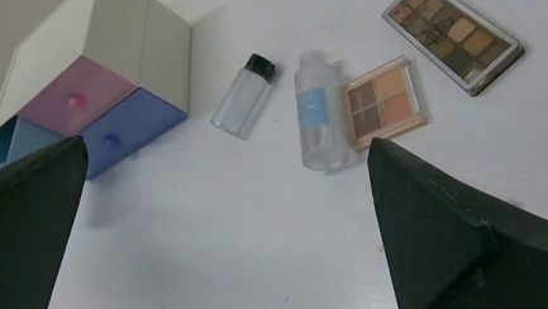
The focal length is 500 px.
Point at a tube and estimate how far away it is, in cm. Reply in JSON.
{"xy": [319, 109], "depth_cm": 43.3}
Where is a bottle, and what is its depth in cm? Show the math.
Position in the image: (243, 94)
Opposite edges: (226, 132), (268, 60)
Size in pixels = sqrt((268 - 226)**2 + (132 - 60)**2) = 83 px
Real size ~ 9.0 cm
Distance = focal length * real size / size in pixels = 500 * 9.0 / 83 = 54.2 cm
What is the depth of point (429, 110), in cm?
39.8
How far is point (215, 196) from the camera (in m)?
0.531
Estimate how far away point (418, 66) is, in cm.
42.6
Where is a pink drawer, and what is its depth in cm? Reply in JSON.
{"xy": [68, 94], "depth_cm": 60.0}
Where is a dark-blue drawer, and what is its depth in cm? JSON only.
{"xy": [132, 128], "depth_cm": 65.6}
